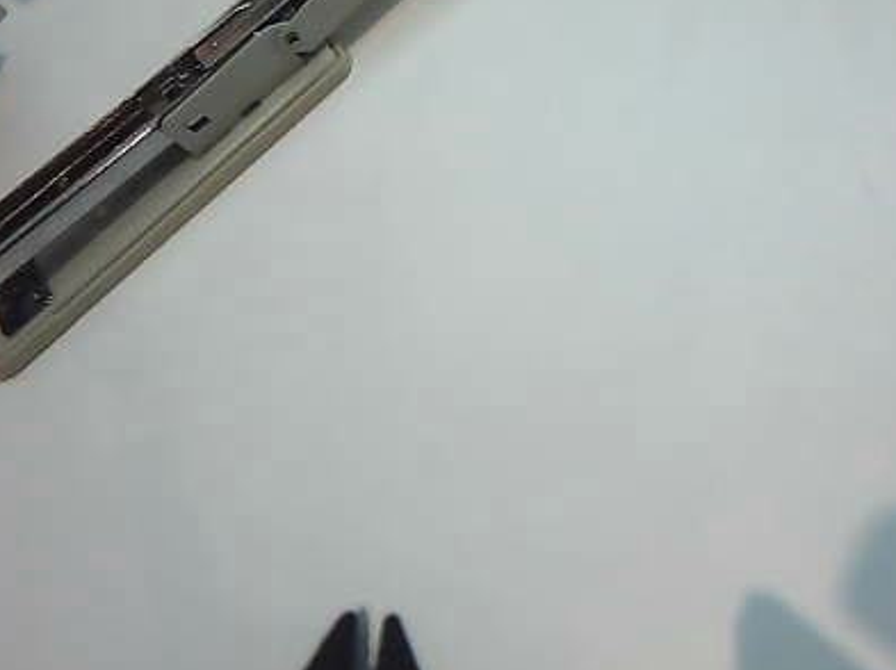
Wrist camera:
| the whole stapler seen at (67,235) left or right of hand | Left. |
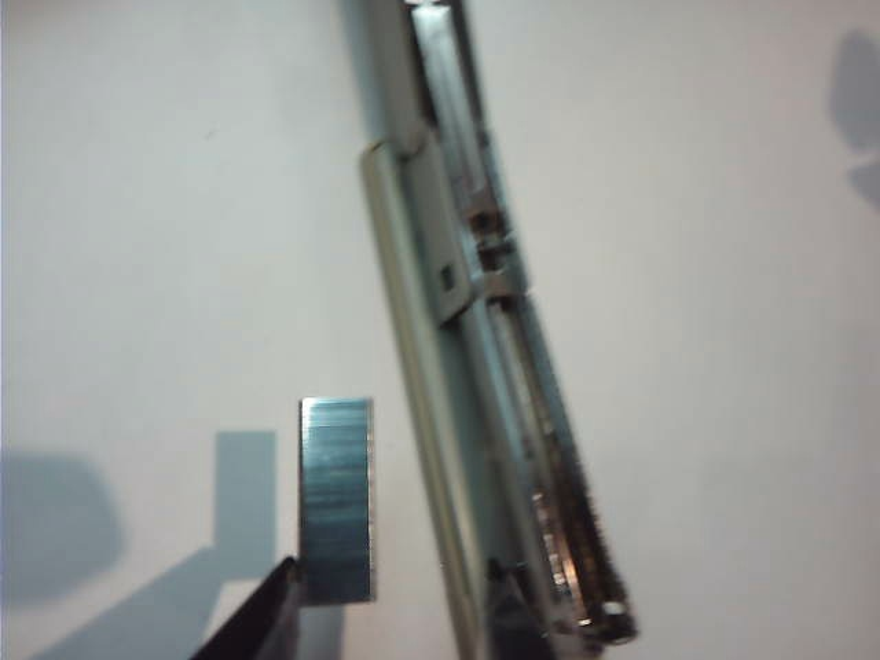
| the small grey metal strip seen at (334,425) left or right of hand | Left. |
